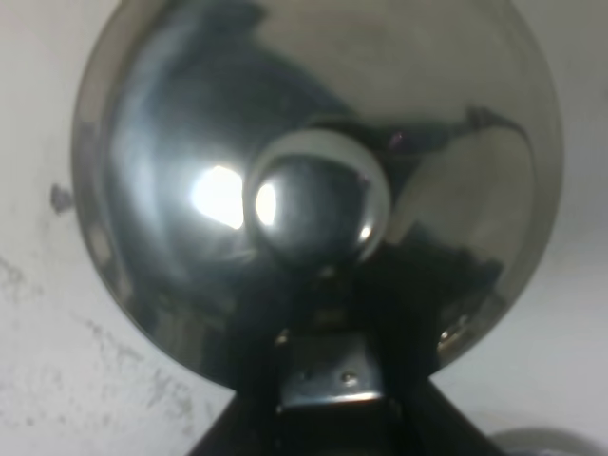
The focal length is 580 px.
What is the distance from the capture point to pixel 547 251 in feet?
0.73

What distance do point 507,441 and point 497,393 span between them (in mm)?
19

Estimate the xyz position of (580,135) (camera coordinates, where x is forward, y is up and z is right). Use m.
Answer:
(0.220, 0.036, 0.103)

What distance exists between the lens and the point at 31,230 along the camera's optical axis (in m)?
0.24

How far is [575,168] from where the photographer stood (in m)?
0.22

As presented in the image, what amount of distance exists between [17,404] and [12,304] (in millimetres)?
42

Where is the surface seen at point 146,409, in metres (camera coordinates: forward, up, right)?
(0.240, -0.074, -0.066)

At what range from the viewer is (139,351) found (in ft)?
0.78

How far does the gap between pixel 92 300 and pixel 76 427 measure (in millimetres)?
54

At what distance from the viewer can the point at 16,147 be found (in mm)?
240

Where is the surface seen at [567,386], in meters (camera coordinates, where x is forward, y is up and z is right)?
(0.224, -0.060, 0.100)

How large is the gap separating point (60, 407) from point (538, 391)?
192 mm

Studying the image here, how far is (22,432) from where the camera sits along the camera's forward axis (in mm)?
245

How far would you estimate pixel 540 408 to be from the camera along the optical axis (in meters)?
0.23

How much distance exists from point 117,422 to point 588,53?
0.772 ft

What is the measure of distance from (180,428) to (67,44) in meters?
0.16

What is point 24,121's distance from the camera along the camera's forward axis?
0.24m

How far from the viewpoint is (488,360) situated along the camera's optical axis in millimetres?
226
